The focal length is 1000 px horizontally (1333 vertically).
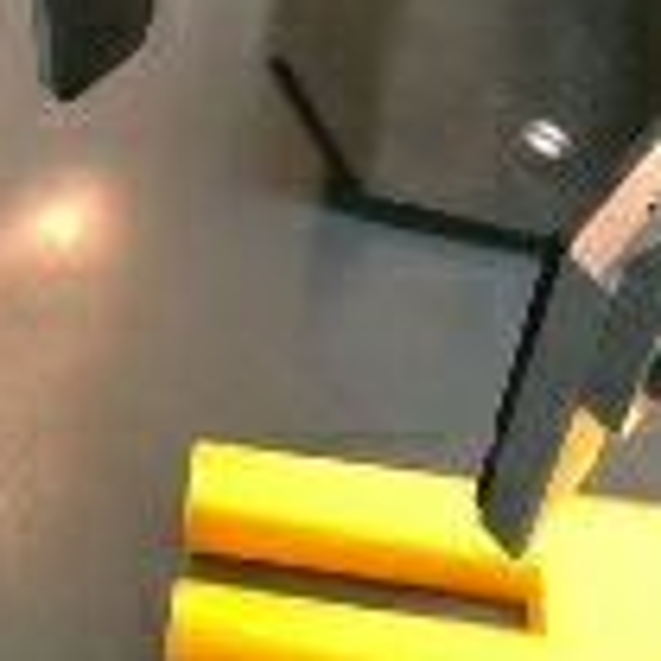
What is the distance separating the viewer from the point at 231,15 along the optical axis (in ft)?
1.042

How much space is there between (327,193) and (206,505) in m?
0.094

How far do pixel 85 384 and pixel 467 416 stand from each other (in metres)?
0.093

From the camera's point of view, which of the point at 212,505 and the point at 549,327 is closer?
the point at 549,327

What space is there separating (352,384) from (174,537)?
54 mm

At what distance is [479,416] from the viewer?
24.3cm

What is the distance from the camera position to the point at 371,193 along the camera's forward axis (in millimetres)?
271

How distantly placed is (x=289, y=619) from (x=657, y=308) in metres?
0.112

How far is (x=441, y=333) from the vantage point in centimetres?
25.8

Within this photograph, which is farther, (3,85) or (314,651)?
(3,85)

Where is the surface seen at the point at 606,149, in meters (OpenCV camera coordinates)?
(0.075, -0.037, 0.288)

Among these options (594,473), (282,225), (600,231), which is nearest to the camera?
(600,231)

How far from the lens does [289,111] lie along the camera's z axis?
297mm

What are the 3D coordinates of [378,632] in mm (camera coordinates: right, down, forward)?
(9, 45, 197)

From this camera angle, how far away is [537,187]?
0.278m

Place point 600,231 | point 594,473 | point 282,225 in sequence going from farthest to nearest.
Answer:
1. point 282,225
2. point 594,473
3. point 600,231

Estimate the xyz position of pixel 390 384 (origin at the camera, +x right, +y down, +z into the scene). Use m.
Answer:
(0.014, 0.010, 0.248)

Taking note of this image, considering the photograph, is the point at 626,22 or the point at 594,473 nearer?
the point at 594,473

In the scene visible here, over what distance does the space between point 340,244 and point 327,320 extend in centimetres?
2.1

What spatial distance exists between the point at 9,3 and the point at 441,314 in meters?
0.158

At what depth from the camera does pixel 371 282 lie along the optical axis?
265 millimetres

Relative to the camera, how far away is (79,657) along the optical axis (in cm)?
20.3

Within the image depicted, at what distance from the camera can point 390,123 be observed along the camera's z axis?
0.286 meters
